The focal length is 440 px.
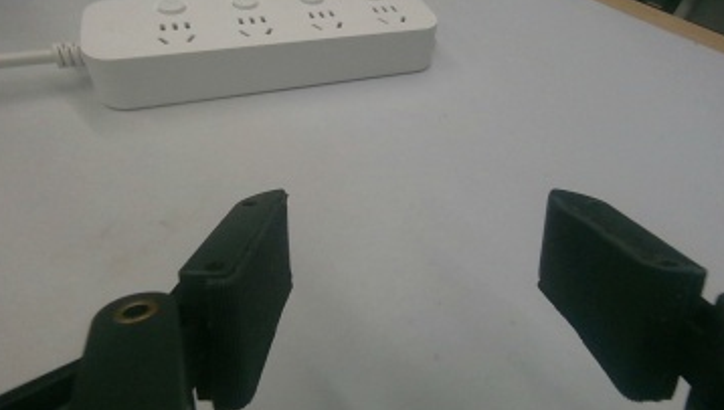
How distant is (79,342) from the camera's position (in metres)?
0.154

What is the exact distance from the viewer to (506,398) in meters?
0.155

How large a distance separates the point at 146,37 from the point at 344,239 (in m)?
0.153

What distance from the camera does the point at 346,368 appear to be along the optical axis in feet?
0.515

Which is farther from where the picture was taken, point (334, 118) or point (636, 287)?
point (334, 118)

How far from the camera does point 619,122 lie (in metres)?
0.274

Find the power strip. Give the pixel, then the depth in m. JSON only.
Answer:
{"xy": [257, 41], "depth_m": 0.237}

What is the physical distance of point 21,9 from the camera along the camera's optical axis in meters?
0.294

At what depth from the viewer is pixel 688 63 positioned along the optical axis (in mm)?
333

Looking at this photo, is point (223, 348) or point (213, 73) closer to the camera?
point (223, 348)

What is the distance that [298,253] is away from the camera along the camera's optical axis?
0.187 m

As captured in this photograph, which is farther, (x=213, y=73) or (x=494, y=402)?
(x=213, y=73)

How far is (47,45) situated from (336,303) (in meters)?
0.249

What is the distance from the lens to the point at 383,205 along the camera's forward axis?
209mm

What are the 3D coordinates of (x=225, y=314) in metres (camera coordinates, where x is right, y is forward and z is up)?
(-0.020, 0.066, -0.016)

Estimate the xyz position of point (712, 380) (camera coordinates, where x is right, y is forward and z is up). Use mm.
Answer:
(50, 63, -25)

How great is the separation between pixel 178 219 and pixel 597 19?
0.375m

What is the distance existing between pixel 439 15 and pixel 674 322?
0.329m
